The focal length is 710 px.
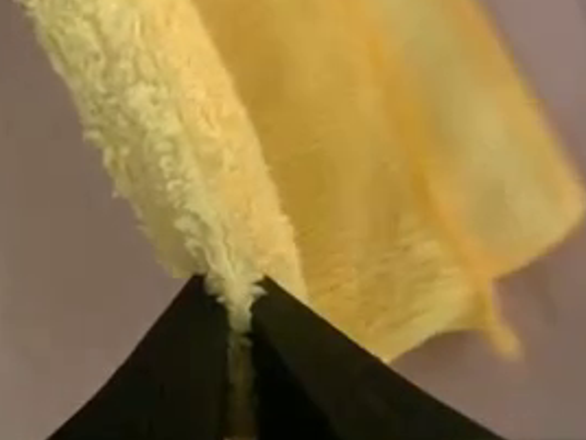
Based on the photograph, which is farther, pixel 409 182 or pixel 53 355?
pixel 53 355

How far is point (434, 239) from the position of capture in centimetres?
13.9

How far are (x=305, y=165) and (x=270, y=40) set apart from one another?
2.7cm

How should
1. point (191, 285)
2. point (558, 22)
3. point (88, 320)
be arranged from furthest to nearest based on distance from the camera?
1. point (88, 320)
2. point (558, 22)
3. point (191, 285)

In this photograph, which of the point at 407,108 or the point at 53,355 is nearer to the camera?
the point at 407,108

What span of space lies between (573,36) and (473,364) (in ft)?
0.211

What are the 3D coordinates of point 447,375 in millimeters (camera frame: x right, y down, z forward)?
(30, 31, 150)

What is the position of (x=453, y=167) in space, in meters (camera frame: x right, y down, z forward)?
(0.029, -0.010, 0.140)

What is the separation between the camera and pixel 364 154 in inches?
5.56

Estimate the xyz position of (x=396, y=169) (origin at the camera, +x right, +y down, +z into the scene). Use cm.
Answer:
(1.9, -1.0, 14.1)

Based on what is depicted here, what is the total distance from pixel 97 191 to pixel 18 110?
0.035m

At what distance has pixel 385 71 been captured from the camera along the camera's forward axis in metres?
0.142

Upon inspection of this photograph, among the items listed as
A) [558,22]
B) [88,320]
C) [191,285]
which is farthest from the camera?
[88,320]

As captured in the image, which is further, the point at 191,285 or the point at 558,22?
the point at 558,22

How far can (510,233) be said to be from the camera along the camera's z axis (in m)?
0.139

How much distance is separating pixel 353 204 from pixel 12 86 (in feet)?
0.350

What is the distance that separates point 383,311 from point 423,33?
5.4 cm

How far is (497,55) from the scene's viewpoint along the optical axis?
139 millimetres

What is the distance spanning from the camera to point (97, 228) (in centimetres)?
18.0

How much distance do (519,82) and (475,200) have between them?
0.076 ft

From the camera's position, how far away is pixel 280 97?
0.468 ft

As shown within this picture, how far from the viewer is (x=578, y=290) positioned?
140 millimetres

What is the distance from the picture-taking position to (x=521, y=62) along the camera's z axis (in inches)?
5.48
